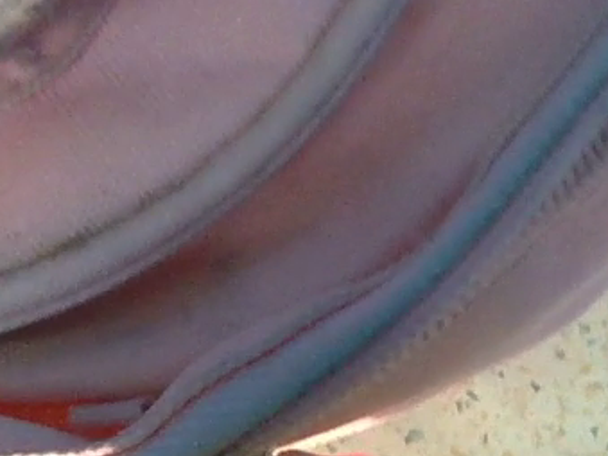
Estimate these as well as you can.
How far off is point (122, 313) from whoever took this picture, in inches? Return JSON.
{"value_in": 3.3}
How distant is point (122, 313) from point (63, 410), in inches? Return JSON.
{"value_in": 0.5}
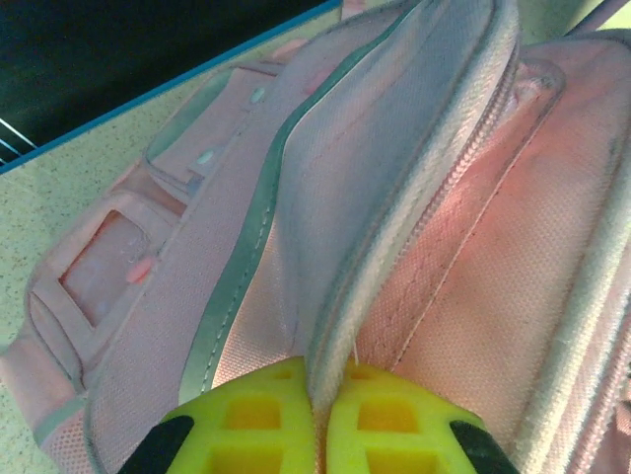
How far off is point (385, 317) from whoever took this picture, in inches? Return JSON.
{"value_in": 3.5}
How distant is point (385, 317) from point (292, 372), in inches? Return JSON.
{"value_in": 1.0}
